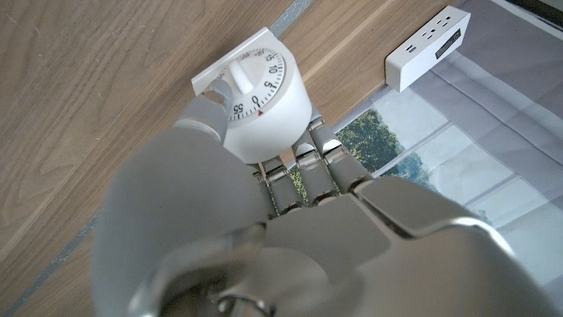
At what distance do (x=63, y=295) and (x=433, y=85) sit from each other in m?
1.015

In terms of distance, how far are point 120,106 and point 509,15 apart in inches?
29.84

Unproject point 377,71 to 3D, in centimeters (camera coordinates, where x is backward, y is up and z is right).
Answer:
(-42.6, 18.1, 21.8)

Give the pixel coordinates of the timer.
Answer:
(259, 97)

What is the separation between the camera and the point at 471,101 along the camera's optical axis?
40.6 cm

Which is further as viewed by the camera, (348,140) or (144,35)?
(348,140)

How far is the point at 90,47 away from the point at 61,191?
229 millimetres

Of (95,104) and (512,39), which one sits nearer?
(95,104)

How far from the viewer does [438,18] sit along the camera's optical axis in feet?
1.232

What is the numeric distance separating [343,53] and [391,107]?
0.198 m

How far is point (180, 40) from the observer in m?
0.240

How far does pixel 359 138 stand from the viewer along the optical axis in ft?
1.545

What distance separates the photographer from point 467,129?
39.6cm

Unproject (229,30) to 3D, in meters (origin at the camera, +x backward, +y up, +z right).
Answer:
(-0.254, 0.157, -0.062)

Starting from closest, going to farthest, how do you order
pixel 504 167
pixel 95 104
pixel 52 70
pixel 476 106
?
1. pixel 52 70
2. pixel 95 104
3. pixel 504 167
4. pixel 476 106

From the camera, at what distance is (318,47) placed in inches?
12.74

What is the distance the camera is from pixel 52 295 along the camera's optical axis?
0.484 m

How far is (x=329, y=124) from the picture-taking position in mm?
484
